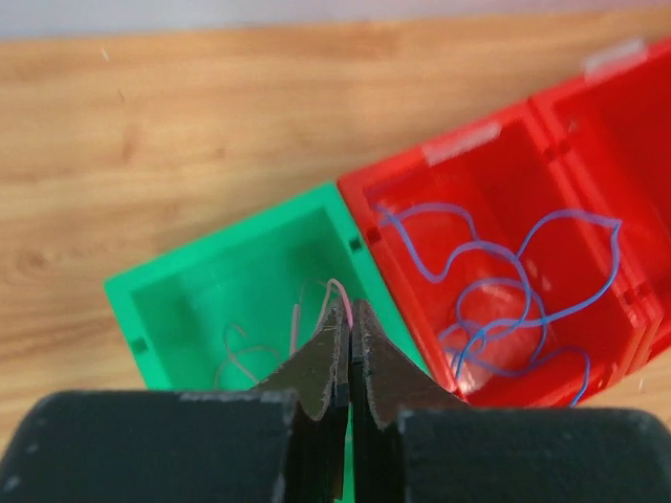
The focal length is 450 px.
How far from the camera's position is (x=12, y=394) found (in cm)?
27.2

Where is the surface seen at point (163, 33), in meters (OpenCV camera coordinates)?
(-0.120, -0.152, 0.320)

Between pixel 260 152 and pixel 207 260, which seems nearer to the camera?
pixel 207 260

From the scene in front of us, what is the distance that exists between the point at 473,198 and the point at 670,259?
156mm

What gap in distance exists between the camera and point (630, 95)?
0.973ft

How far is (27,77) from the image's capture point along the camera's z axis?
12.06 inches

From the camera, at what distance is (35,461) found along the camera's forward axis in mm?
32

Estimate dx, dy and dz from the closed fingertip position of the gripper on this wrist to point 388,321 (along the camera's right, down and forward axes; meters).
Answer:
(0.021, 0.015, 0.073)

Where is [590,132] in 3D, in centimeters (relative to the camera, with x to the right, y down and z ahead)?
(19.4, -9.0, 33.4)

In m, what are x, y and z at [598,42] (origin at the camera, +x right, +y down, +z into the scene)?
(0.211, -0.168, 0.353)

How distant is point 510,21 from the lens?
348 millimetres

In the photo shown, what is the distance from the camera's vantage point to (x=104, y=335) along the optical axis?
0.283 m

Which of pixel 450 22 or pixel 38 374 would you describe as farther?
pixel 450 22

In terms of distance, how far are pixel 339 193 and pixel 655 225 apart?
254 millimetres

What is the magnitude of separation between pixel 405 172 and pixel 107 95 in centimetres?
21.2

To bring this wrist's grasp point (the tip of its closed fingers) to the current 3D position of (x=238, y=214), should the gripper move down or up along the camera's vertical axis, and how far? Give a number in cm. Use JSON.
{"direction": "up", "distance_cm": 4.3}

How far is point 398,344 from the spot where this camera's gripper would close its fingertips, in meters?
0.081

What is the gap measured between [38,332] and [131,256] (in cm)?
7.0

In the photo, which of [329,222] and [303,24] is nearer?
[329,222]

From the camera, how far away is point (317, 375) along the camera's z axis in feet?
0.276

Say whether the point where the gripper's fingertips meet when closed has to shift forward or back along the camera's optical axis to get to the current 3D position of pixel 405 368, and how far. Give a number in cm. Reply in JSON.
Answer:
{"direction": "back", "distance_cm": 6.0}

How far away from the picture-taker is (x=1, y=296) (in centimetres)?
28.2

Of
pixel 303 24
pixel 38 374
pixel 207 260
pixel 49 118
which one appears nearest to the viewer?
pixel 207 260

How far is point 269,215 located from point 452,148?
0.101 metres

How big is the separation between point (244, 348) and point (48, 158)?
0.580 ft

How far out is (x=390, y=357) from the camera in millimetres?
93

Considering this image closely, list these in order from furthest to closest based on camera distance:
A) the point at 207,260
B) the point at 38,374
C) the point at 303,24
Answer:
1. the point at 303,24
2. the point at 38,374
3. the point at 207,260
